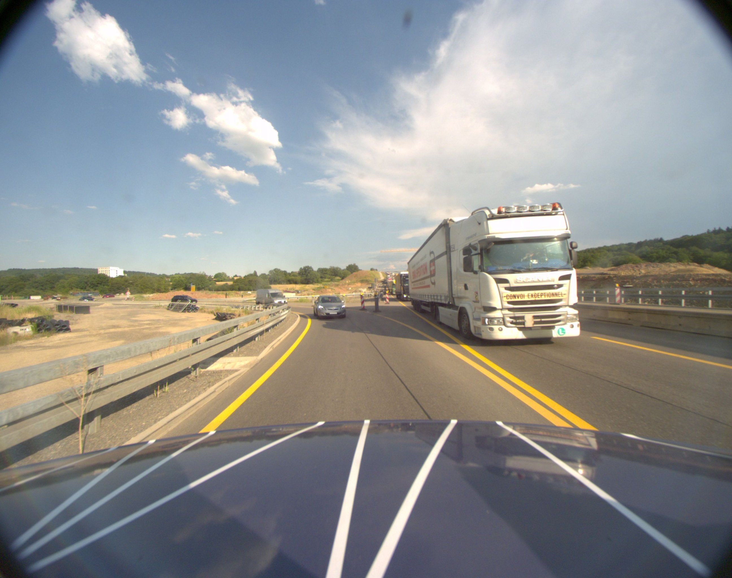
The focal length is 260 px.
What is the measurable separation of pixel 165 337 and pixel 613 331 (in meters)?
21.7

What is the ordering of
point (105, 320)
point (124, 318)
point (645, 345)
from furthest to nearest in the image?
point (124, 318) → point (105, 320) → point (645, 345)

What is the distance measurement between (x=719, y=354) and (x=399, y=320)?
34.4 ft

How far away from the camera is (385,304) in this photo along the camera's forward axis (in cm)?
2852

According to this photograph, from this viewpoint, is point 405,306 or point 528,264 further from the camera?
point 405,306

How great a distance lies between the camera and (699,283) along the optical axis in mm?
21126

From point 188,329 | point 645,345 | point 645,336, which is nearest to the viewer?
point 645,345

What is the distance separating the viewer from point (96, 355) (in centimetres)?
1110

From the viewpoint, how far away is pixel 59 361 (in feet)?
33.4

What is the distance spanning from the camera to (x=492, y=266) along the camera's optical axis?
28.3 ft

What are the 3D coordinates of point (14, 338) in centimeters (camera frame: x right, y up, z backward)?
(-2567, -337, -1869)

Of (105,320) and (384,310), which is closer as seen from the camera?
(384,310)

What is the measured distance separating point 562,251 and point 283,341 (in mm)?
8749

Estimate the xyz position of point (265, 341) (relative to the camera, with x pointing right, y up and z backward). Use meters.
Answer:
(-3.70, -1.77, -9.27)

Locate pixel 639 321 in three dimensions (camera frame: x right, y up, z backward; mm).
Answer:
(9234, -996, -8714)

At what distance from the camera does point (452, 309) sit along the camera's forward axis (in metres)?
10.0

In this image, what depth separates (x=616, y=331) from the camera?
28.0 feet

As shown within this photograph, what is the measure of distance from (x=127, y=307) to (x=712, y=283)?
2786 inches

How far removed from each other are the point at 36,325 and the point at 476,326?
31006 millimetres

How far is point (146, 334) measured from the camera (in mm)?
17847

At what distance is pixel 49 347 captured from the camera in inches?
555

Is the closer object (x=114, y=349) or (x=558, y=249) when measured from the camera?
(x=558, y=249)

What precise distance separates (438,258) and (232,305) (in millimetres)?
35913
